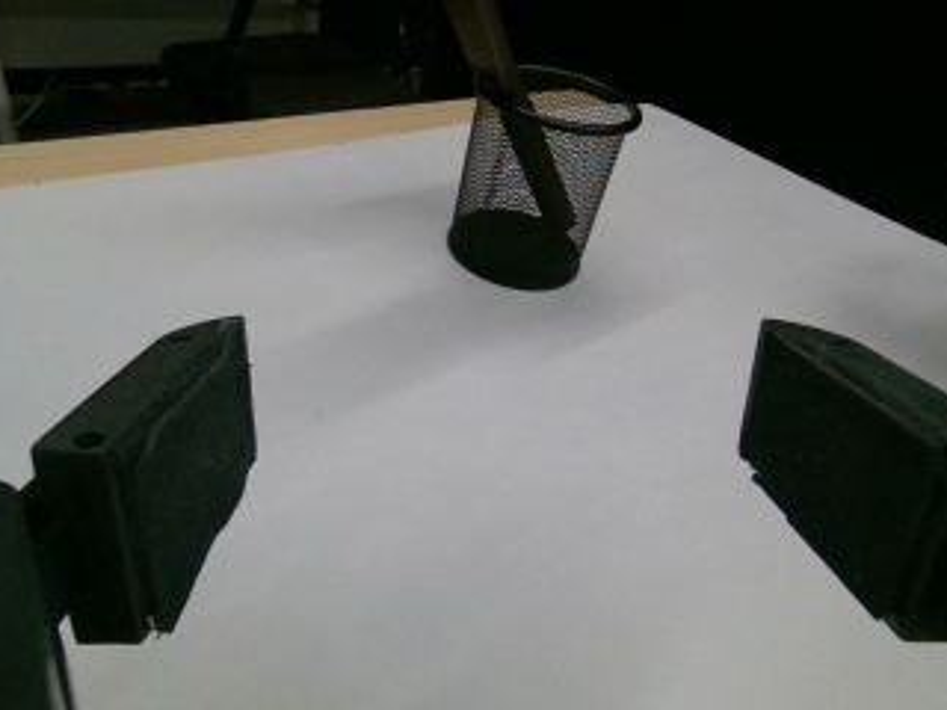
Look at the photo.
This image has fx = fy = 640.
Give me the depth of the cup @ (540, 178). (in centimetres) 32.7 centimetres
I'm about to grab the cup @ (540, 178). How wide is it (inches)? 2.9 inches
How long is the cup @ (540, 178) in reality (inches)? 5.0 inches
